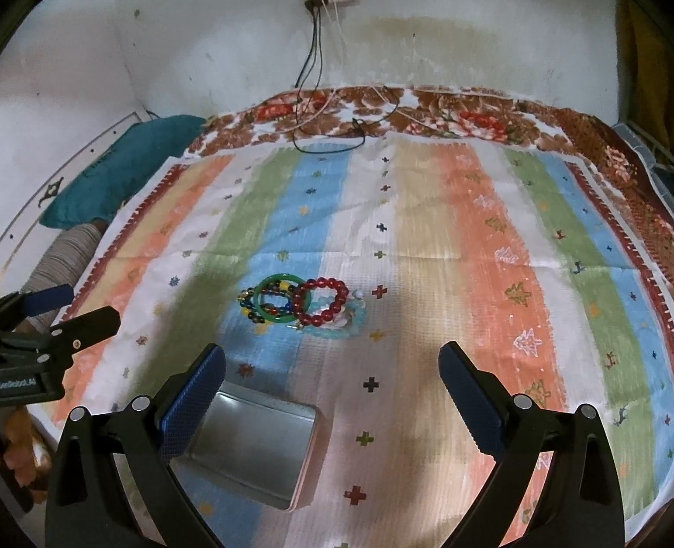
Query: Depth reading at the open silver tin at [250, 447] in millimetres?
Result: Roughly 221 millimetres
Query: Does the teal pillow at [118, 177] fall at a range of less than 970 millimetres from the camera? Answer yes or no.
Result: Yes
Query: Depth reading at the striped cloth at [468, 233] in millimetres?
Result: Roughly 372 millimetres
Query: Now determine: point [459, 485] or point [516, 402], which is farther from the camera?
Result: Point [459, 485]
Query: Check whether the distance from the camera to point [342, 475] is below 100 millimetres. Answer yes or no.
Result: No
